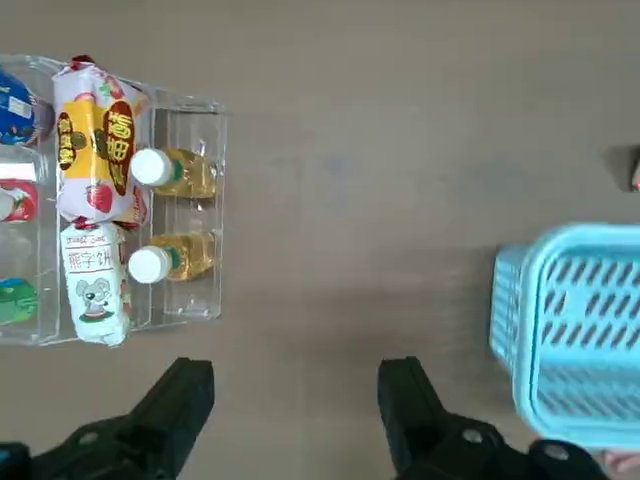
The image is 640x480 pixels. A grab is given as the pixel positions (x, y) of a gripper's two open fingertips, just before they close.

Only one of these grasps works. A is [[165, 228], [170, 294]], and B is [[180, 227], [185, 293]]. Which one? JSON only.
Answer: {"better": "A", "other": "slips"}

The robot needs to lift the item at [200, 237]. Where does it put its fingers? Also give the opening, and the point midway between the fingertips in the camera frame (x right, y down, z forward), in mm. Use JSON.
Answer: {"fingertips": [[142, 237], [168, 290]], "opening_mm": 70, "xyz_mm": [-197, 24, 454]}

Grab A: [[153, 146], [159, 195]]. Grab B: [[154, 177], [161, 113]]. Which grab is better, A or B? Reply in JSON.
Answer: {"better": "A", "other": "finger_hits_object"}

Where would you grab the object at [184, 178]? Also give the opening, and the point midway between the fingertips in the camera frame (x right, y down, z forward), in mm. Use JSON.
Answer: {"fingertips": [[161, 201], [165, 136]], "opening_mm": 74, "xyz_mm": [-185, -87, 447]}

